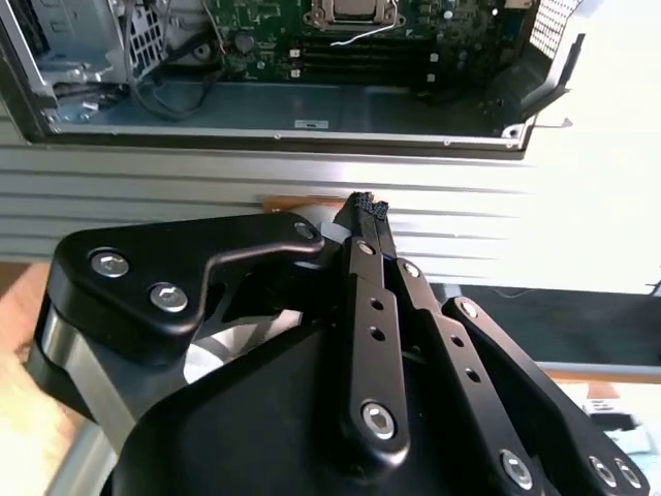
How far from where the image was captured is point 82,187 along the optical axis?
0.587m

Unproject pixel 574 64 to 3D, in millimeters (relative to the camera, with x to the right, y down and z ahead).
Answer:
(182, -134, 299)

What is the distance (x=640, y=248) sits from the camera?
0.599 metres

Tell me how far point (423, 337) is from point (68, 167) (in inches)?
24.58

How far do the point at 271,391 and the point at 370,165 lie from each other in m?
0.491

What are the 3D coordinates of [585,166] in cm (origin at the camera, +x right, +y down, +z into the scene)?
(32.9, -10.2, 52.1)

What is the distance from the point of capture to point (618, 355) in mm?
2098

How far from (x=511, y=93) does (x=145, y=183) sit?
47.8cm

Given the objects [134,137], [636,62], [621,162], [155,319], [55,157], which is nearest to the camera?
[155,319]

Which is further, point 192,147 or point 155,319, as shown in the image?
point 192,147

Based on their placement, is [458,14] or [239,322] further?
[458,14]

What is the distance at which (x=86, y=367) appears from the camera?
74 millimetres

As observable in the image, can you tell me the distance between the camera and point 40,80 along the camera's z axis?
315 millimetres

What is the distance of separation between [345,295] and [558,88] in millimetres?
303

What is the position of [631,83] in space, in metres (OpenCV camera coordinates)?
(0.337, -0.181, 0.451)

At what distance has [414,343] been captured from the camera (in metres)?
0.101

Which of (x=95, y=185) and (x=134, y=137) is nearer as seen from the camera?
(x=134, y=137)

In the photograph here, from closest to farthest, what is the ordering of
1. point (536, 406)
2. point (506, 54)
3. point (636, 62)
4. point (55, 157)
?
1. point (536, 406)
2. point (506, 54)
3. point (636, 62)
4. point (55, 157)

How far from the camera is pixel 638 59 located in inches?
17.07

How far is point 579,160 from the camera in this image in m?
0.516

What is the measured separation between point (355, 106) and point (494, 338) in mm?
341

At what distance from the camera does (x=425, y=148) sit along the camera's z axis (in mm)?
332

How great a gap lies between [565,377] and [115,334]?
3.907 feet
